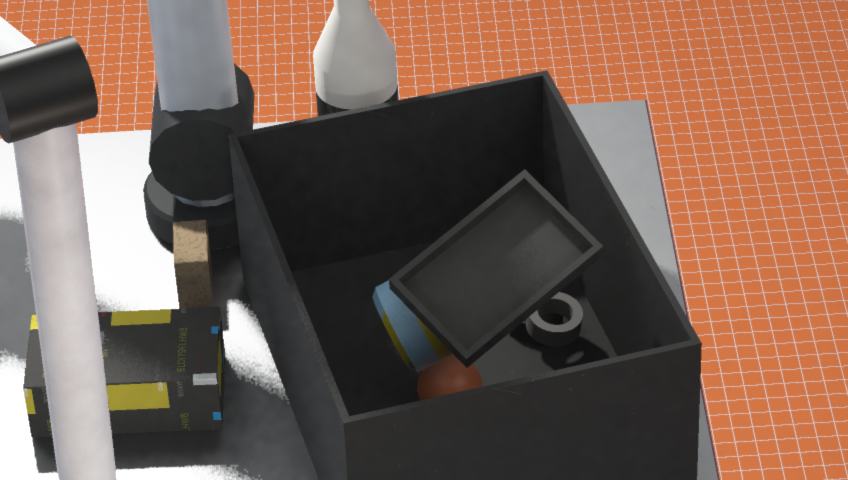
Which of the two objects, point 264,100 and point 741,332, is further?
point 264,100

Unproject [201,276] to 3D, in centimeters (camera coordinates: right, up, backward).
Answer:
(-20.3, -3.3, -255.5)

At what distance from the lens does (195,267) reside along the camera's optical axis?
254.7 centimetres

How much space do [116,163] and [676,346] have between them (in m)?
0.73

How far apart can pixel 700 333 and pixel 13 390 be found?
154.5 cm

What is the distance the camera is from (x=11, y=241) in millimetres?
2665

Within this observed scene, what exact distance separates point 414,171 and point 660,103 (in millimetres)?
1735

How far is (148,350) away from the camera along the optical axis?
2444 mm

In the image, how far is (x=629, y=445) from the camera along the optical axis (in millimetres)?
2306

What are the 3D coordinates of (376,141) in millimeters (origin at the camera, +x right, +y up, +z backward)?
(-43, 90, -2545)

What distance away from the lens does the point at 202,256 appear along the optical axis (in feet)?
8.36

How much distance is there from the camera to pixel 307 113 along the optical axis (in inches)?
168.55

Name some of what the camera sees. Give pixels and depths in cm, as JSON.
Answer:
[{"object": "tray", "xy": [495, 268], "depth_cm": 237.0}]

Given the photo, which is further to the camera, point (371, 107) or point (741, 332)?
point (741, 332)

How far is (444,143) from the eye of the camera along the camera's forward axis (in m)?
2.57

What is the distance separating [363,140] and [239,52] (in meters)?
1.90

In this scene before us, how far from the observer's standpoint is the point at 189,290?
2564mm

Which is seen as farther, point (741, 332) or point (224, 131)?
point (741, 332)
